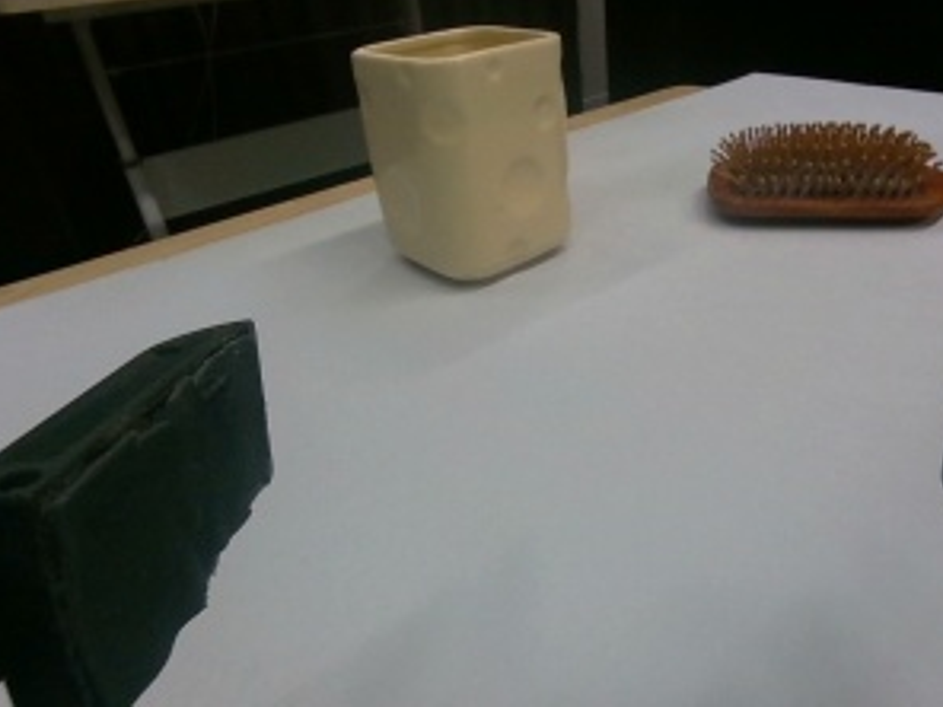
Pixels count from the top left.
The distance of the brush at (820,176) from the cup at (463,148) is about 19.5 centimeters.
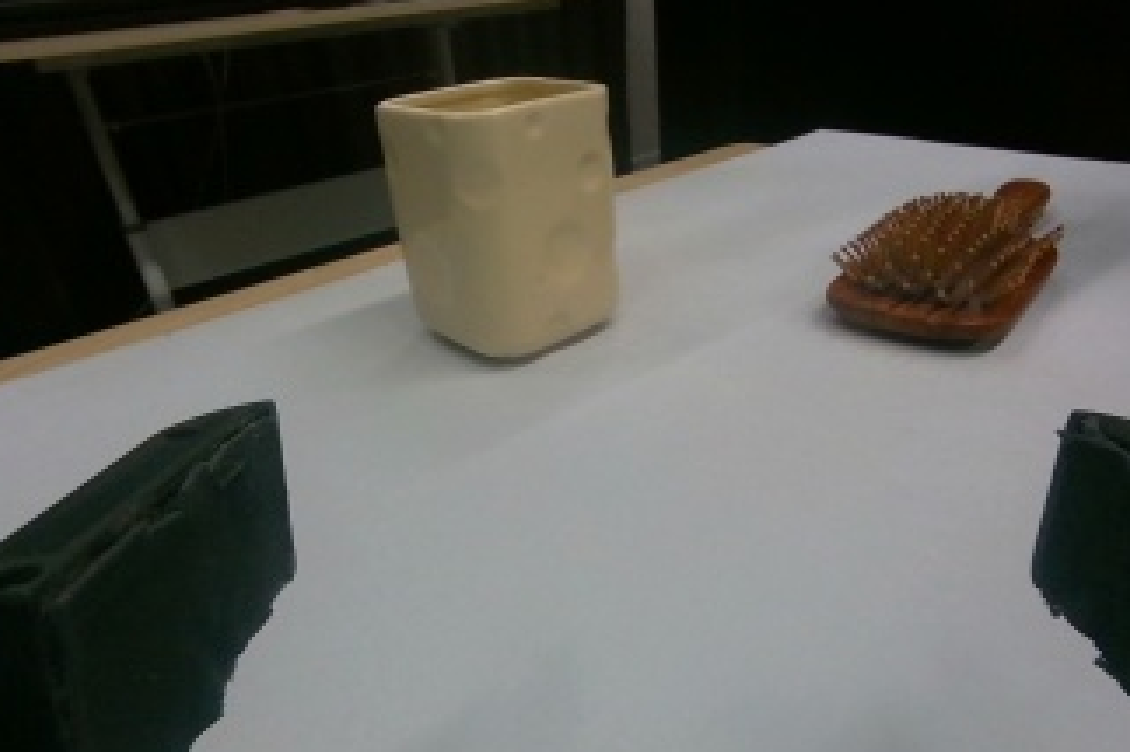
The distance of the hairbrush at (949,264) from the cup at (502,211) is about 20.1 centimeters.
